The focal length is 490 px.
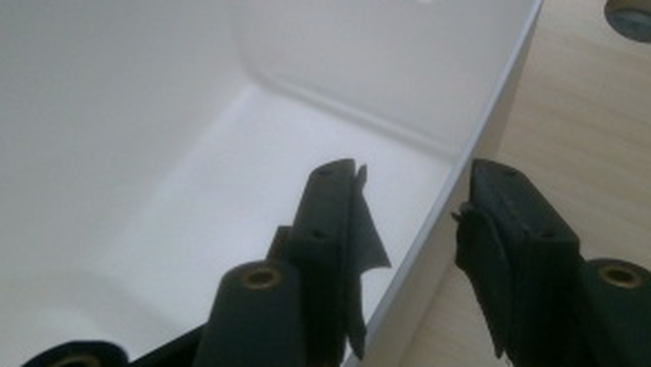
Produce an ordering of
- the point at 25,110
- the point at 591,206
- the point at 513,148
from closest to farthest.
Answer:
the point at 25,110 → the point at 591,206 → the point at 513,148

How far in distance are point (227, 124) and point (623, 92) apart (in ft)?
0.78

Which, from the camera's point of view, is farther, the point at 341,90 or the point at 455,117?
the point at 341,90

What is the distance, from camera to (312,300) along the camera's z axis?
7.5cm

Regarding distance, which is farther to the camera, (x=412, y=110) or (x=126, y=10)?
(x=412, y=110)

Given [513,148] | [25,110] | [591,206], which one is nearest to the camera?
[25,110]

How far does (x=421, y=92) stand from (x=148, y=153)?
151 mm

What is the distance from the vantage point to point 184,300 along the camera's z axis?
0.26 meters

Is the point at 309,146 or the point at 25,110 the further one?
the point at 309,146

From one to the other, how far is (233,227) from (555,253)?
0.22 metres

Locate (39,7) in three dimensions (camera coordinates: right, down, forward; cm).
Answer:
(-11.7, -7.2, 20.7)

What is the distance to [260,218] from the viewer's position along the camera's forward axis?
0.27 metres

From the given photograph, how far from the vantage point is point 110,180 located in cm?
26.3

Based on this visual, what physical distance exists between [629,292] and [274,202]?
22.0 cm

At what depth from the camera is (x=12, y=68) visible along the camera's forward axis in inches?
8.21

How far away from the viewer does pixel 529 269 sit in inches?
2.78

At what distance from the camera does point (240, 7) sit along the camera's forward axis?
270 millimetres

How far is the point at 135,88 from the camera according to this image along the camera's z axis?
10.05 inches

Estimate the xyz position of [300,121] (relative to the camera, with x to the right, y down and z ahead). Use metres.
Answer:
(-0.014, -0.037, 0.291)

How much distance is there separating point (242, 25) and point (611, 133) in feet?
0.72

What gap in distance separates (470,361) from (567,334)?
166mm

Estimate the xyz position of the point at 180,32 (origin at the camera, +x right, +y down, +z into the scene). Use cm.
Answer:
(-7.6, -8.0, 26.2)

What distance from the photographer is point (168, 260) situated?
266mm
